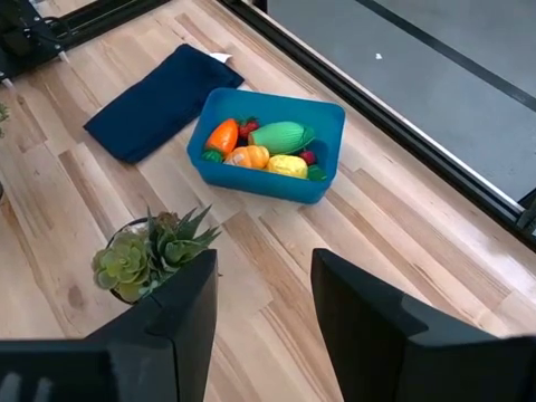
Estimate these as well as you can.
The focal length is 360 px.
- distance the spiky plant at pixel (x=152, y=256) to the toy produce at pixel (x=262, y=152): 19.6 cm
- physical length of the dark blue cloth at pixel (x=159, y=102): 23.3 cm
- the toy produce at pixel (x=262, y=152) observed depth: 47.1 cm
